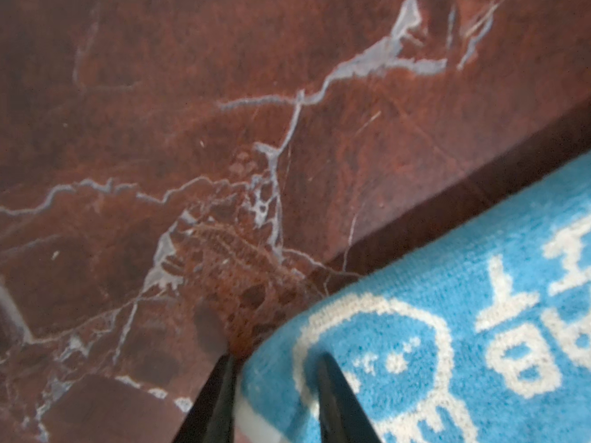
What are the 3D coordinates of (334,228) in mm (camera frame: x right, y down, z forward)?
(11, 2, 89)

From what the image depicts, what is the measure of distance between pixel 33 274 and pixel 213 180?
0.215ft

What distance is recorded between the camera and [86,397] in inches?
4.04

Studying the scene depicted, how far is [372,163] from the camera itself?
84 mm

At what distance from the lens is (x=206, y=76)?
3.04 inches

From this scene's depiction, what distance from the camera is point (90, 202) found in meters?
0.085

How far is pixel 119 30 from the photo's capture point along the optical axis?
7.4 cm

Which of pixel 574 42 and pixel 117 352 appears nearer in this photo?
pixel 574 42

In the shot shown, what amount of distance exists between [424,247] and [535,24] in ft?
0.196

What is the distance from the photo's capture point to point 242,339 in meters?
0.098

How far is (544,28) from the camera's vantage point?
3.01 inches

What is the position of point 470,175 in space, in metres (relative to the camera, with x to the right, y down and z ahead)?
(0.049, -0.012, 0.086)

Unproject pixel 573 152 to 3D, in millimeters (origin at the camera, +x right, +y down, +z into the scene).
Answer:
(75, -18, 85)

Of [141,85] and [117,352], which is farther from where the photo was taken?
[117,352]

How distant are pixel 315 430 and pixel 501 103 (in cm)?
10.2

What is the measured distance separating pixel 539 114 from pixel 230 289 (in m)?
0.098

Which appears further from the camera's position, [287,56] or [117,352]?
[117,352]

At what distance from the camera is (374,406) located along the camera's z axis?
0.094m

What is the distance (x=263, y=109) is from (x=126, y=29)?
41 millimetres

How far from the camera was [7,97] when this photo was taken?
0.077 metres
